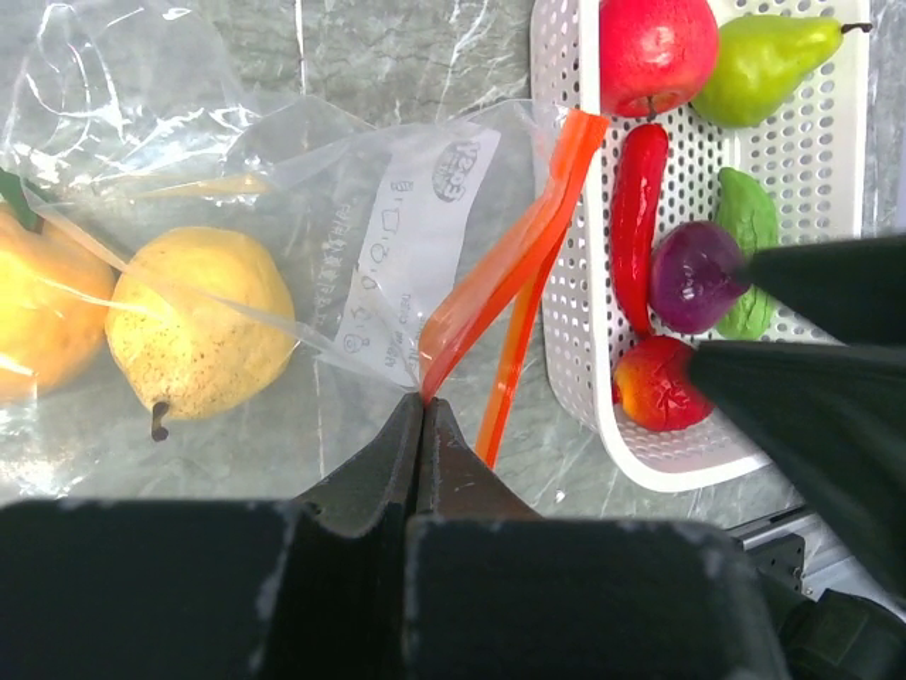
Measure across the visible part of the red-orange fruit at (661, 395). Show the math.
Actual size: about 6.4 cm
Edges: (641, 340), (675, 430)
Apparent size = sqrt((675 - 641)^2 + (430 - 340)^2) = 96 px
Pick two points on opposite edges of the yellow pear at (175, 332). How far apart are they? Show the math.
Actual size: about 8.0 cm
Edges: (118, 364), (281, 275)
Apparent size = sqrt((281 - 118)^2 + (364 - 275)^2) = 186 px
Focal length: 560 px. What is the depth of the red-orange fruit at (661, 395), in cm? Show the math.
Depth = focal length * actual size / apparent size = 560 * 6.4 / 96 = 37.3 cm
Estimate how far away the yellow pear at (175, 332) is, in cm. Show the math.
Depth = focal length * actual size / apparent size = 560 * 8.0 / 186 = 24.1 cm
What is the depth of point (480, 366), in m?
0.364
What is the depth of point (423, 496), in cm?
8.6
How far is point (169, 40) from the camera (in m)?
0.264
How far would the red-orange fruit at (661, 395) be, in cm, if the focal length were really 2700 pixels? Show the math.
Depth = focal length * actual size / apparent size = 2700 * 6.4 / 96 = 180.0 cm
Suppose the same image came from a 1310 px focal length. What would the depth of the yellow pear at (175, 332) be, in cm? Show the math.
Depth = focal length * actual size / apparent size = 1310 * 8.0 / 186 = 56.3 cm
